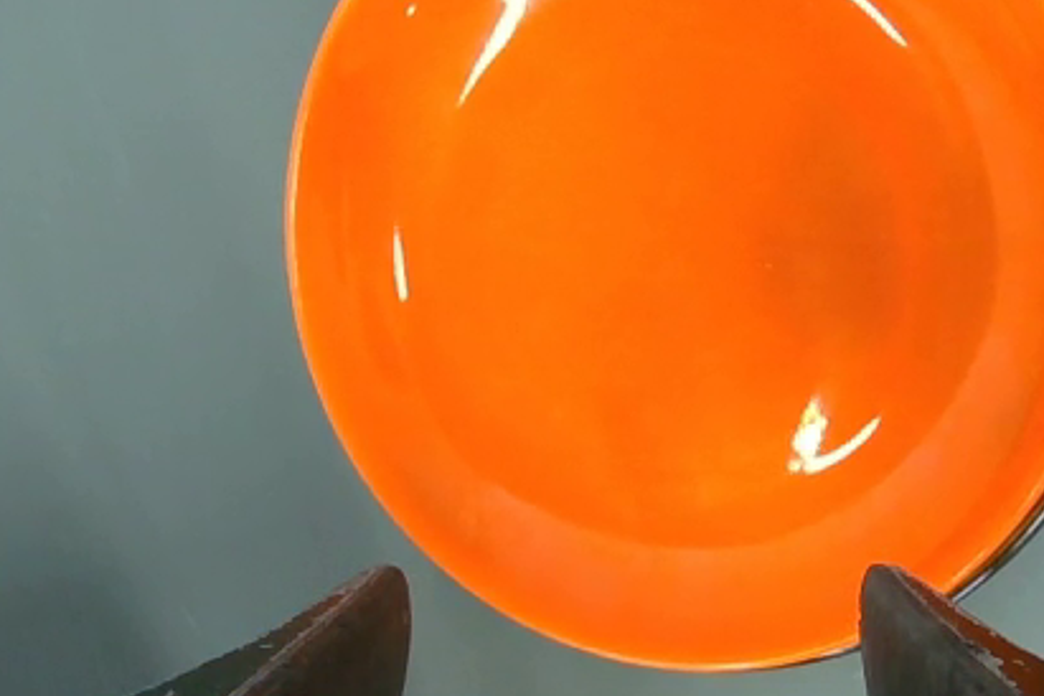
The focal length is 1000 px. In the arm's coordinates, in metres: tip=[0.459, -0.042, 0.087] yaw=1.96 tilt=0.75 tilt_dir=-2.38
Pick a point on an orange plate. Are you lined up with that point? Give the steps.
Orange plate: at (709, 242)
Going straight down, the gripper lands at: (714, 513)
Offset right in the image ~ -0.003 m
Offset up in the image ~ 0.052 m
Image right, in the arm's axes = (cos(yaw), sin(yaw)) = (cos(1.96), sin(1.96)) = (-0.379, 0.925)
Image up, in the arm's axes = (-sin(yaw), cos(yaw)) = (-0.925, -0.379)
Move = offset right * image right + offset up * image up = -0.003 * (-0.379, 0.925) + 0.052 * (-0.925, -0.379) = (-0.047, -0.022) m
Goal = tip + move = (0.459, -0.042) + (-0.047, -0.022) = (0.412, -0.064) m
Distance to move = sqrt((-0.047)**2 + (-0.022)**2) = 0.052 m
Lined up (within 0.02 m)? 0.052 >= 0.02, so no
